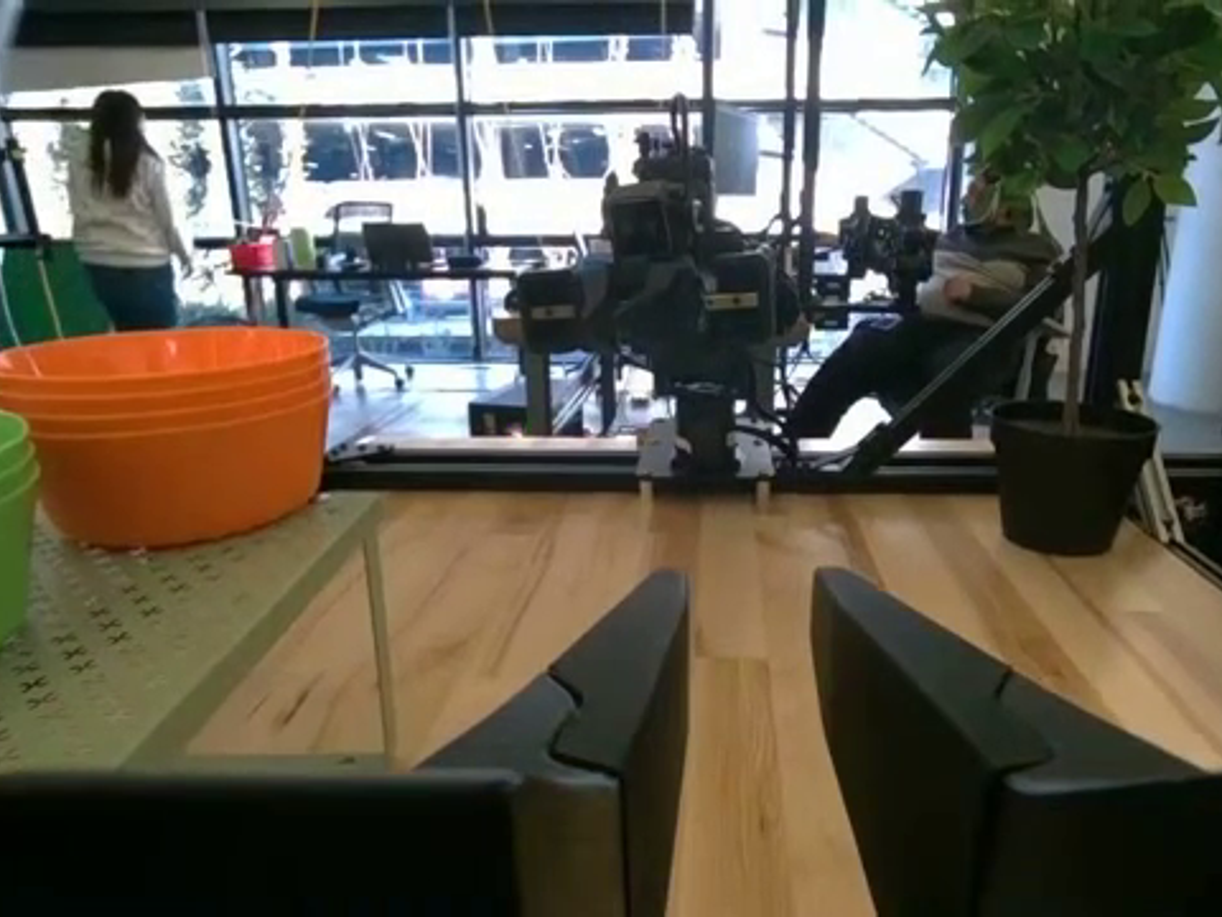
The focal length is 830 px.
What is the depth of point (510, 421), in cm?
290.6
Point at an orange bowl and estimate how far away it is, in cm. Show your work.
Location: (161, 487)
Edges: (181, 427), (198, 541)
Apparent size = √((198 - 181)² + (541 - 427)²) = 115 px
True size ≈ 4.2 cm
Depth = focal length · true size / apparent size = 830 · 4.2 / 115 = 30.3 cm
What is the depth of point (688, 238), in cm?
60.6
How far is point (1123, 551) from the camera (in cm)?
63.9
